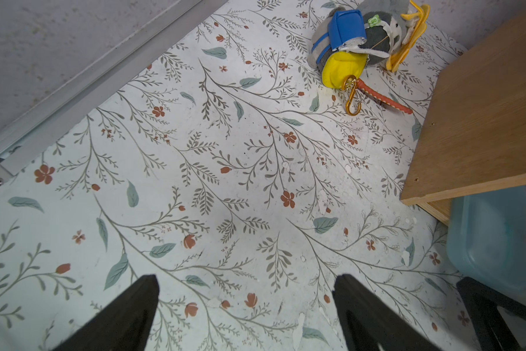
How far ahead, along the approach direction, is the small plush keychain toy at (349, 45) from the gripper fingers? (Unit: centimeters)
21.2 centimeters
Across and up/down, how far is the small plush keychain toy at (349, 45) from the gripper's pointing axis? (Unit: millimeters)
right 118 millimeters and up 110 millimeters
